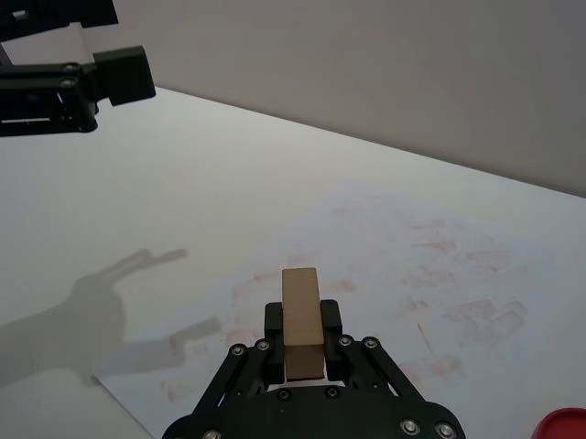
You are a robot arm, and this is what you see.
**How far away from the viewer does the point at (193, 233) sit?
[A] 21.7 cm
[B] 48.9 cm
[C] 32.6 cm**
C

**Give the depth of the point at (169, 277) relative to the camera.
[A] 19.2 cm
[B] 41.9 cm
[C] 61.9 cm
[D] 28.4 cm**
D

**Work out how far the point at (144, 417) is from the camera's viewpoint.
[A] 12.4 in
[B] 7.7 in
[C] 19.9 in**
B

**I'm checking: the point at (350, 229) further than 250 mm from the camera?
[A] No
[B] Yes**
B

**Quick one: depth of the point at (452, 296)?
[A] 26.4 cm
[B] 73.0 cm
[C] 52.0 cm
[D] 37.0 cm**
A

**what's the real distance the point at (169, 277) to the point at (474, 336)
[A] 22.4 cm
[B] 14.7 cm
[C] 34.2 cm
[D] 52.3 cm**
A

